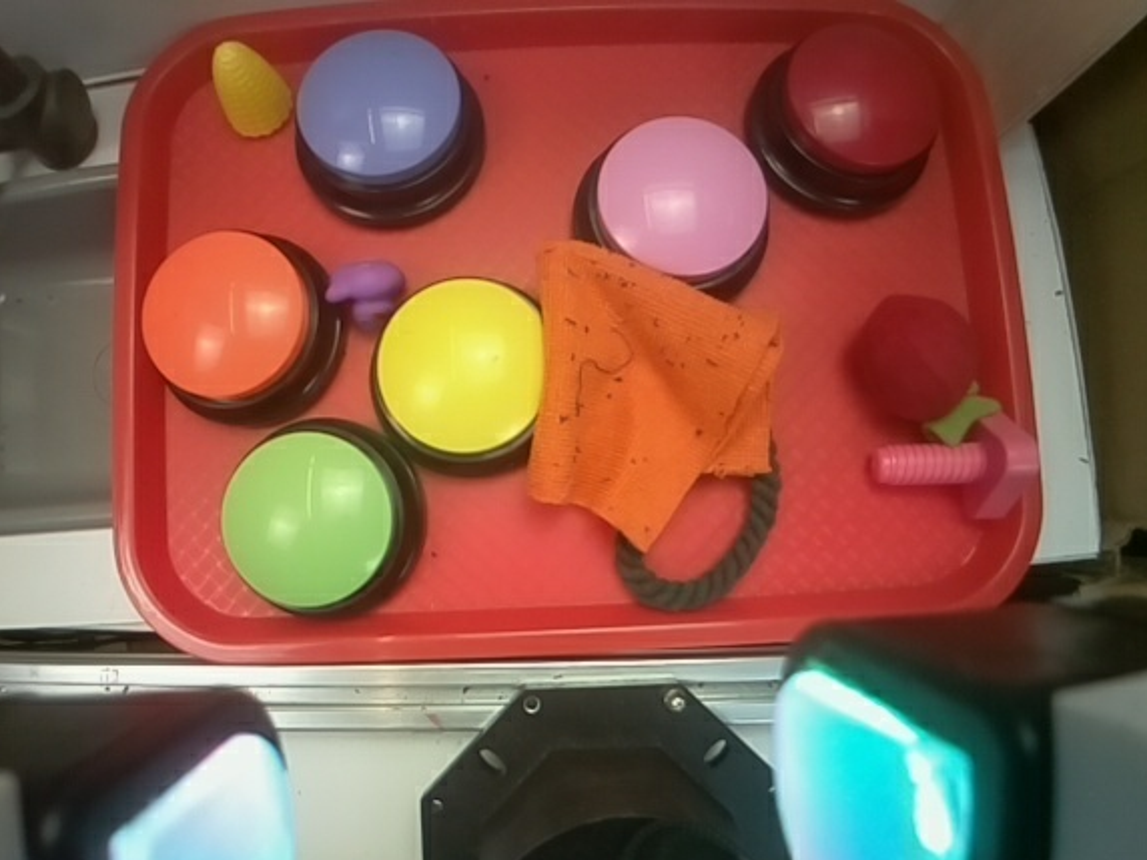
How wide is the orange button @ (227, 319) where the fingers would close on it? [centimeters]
7.0 cm.
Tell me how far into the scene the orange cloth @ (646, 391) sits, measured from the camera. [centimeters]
26.8 cm.
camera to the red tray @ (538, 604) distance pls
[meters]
0.290 m.
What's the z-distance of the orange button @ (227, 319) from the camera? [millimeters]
264 mm.
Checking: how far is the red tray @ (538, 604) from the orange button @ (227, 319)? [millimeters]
175 mm.
